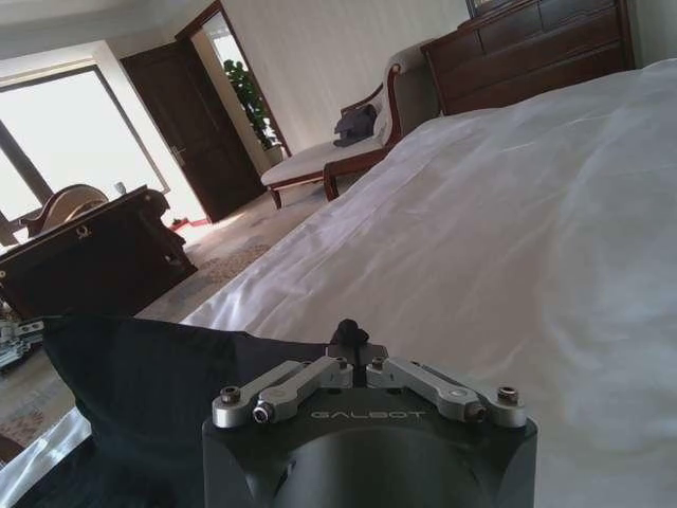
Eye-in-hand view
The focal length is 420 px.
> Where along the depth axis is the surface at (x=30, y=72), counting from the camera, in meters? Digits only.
4.369
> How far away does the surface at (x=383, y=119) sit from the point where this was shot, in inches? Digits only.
124.8
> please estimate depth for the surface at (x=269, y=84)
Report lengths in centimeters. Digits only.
434.2
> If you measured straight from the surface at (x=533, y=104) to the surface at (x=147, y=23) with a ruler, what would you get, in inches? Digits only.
190.7
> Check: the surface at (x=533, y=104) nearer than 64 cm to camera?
no
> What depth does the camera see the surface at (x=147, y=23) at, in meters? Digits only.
4.567
